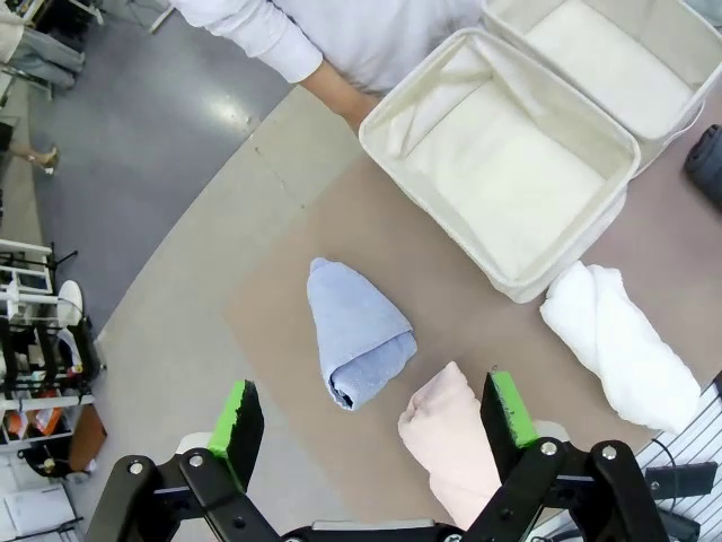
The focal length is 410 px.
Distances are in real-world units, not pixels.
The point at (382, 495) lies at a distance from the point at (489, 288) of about 13.5 inches.
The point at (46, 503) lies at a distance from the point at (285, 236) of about 133.7 inches.
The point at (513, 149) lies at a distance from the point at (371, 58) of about 10.2 inches.
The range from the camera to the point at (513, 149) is 20.5 inches.
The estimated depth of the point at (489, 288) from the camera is 20.6 inches.
